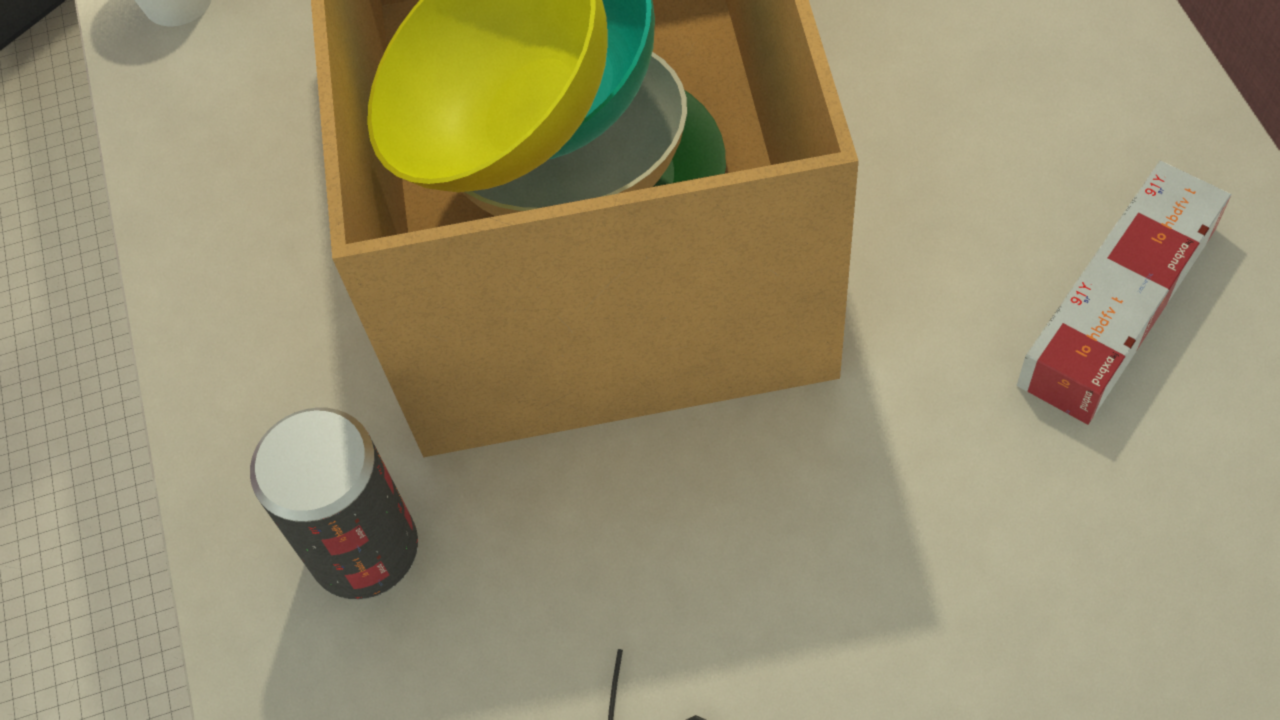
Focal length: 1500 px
Query: Which of the can at (335, 502) and the box at (1122, 292) is at the greater distance from the camera?
Result: the box
Query: Which of the bowl at (484, 88) and the point at (153, 493) is at the greater distance from the camera?
Result: the point at (153, 493)
Query: Which of the point at (337, 503) and the point at (3, 59) is at the greater distance from the camera?
Result: the point at (3, 59)
Query: Which of the point at (295, 474) and the point at (421, 506) is at the greater distance from the camera?
Result: the point at (421, 506)
Query: How far back from the lens is the point at (939, 643) in cm?
Result: 83.3 cm
Query: Looking at this photo, what's the depth of the point at (513, 273) in cm?
Result: 76.1 cm
Query: How far apart, point to point, are the bowl at (484, 88) and the point at (153, 493) in cm?
Result: 111.1 cm
